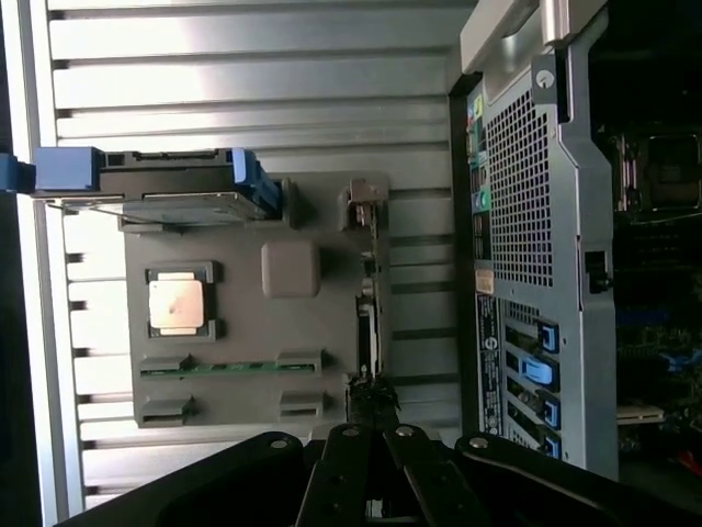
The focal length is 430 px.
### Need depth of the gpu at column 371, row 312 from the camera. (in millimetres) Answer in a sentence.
The estimated depth of the gpu at column 371, row 312 from the camera is 288 millimeters.

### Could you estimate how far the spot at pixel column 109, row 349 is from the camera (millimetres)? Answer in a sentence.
Measured from the camera, the spot at pixel column 109, row 349 is 364 millimeters away.

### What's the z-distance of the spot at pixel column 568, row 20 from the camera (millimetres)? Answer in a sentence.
From where the picture was taken, the spot at pixel column 568, row 20 is about 200 millimeters away.

